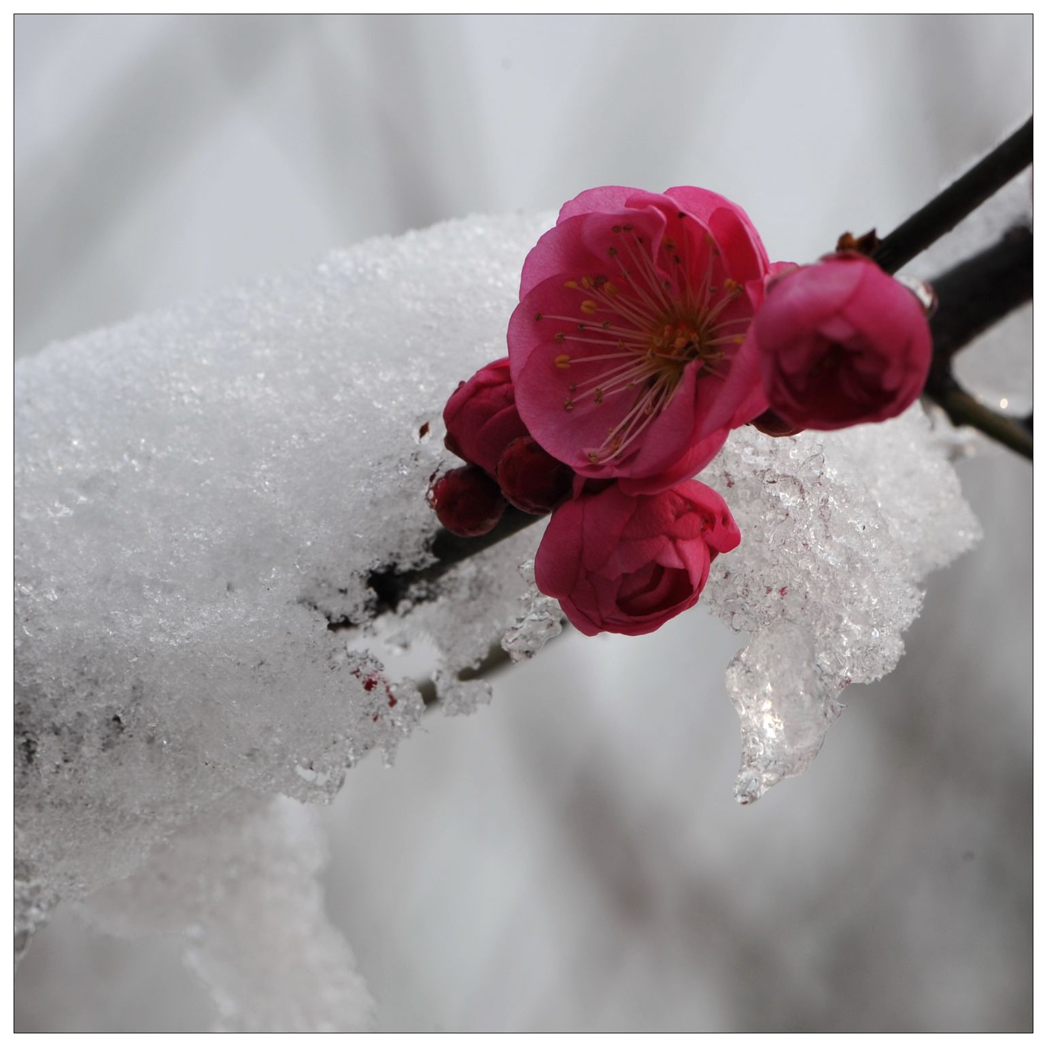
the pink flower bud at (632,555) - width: 17 millimetres
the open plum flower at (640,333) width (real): 25 millimetres
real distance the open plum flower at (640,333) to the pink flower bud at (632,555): 22 millimetres
